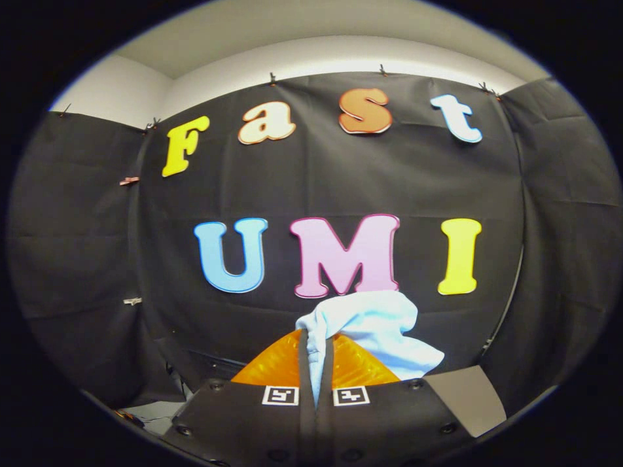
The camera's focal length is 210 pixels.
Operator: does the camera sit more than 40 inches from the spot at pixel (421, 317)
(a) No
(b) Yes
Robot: a
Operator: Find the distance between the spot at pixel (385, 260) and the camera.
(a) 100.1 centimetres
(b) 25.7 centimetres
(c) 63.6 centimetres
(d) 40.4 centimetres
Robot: c
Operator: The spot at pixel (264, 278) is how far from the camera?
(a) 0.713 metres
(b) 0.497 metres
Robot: a
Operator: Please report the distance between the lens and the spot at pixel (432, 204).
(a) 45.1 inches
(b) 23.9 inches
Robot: b
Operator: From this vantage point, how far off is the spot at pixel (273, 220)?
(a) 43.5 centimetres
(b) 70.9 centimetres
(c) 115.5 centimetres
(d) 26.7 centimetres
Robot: b
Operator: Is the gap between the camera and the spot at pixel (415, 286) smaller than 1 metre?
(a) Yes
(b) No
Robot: a
